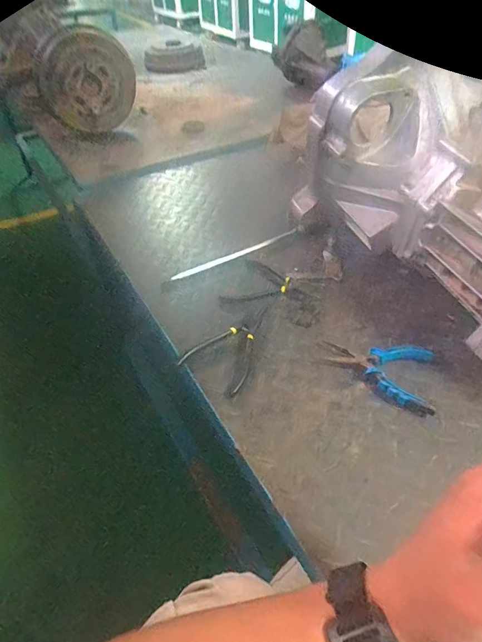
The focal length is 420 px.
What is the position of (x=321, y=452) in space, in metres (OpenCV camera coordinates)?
(0.091, 0.147, 0.472)

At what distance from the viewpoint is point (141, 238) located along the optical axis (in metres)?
0.766

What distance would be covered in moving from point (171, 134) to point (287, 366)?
30.07 inches

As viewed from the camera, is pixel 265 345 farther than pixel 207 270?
No

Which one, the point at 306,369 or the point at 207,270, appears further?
the point at 207,270

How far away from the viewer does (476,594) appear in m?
0.200

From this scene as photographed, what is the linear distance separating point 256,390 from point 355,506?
176 mm

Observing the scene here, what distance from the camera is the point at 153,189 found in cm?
89.8

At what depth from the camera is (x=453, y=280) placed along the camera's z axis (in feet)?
1.868

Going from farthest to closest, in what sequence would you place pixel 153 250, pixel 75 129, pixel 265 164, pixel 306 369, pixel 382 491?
pixel 75 129, pixel 265 164, pixel 153 250, pixel 306 369, pixel 382 491

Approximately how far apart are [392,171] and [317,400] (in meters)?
0.325

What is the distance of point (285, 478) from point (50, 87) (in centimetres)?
90.9

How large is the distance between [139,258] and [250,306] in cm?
22.0

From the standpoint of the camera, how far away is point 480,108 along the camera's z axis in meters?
0.537

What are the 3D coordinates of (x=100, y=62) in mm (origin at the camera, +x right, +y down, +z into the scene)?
(-317, -582, 950)

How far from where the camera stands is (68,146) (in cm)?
101.5

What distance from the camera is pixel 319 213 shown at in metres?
0.693

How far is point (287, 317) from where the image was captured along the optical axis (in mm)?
620

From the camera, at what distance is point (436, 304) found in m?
0.624

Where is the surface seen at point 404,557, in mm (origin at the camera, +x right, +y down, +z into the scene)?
(98, 141, 252)

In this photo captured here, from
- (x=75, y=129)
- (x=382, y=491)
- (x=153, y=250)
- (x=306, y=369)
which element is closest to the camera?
(x=382, y=491)

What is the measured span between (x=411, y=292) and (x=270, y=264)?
0.742 feet

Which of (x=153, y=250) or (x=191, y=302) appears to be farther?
(x=153, y=250)
